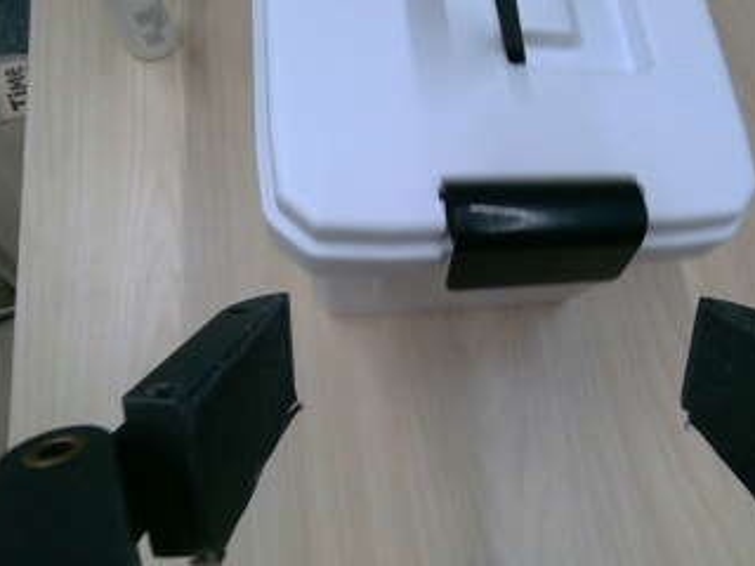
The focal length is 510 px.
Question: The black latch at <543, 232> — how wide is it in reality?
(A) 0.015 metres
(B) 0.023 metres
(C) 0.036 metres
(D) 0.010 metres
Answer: C

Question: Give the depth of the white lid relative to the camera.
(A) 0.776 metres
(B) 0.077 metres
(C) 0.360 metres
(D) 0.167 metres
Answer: D

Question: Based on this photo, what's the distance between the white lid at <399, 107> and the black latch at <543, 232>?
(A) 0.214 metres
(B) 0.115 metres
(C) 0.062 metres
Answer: C

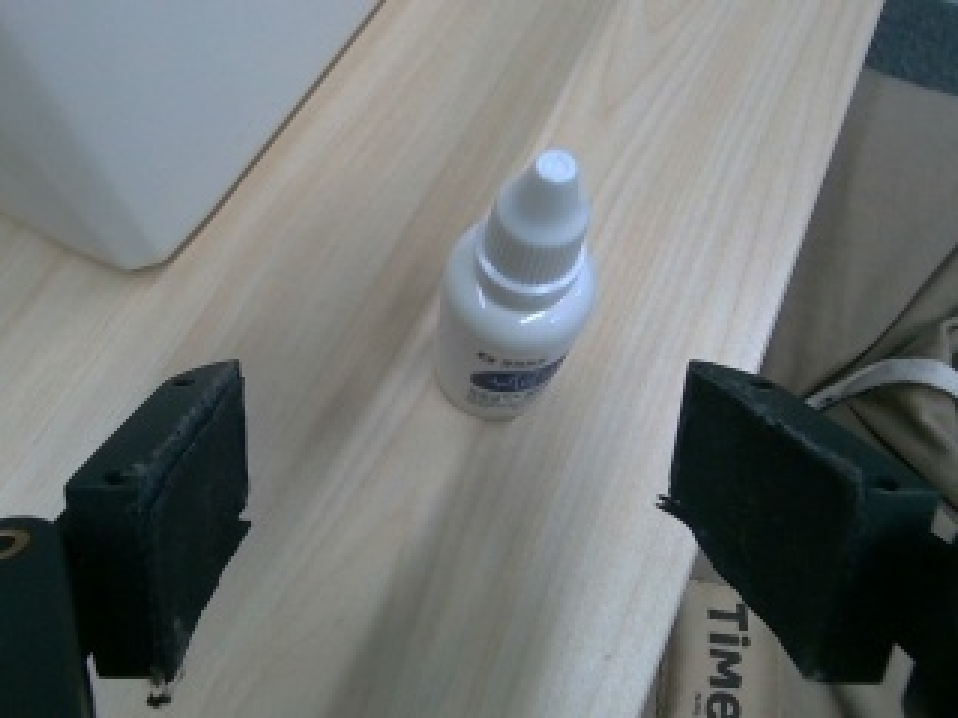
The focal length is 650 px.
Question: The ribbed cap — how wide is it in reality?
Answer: 0.015 metres

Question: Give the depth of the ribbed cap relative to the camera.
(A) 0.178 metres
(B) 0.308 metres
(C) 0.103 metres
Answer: C

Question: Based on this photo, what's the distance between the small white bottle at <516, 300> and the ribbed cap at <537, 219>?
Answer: 0.020 metres

